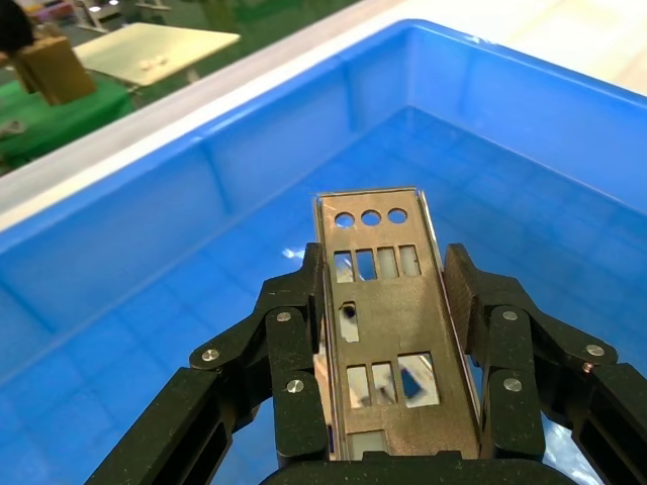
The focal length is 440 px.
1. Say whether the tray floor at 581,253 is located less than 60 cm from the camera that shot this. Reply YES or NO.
YES
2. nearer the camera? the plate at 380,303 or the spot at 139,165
plate at 380,303
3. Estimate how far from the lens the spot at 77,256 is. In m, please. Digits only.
0.242
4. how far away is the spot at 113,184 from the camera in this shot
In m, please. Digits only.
0.238
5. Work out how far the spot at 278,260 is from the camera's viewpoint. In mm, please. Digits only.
284
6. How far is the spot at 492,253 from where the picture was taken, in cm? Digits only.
27.0
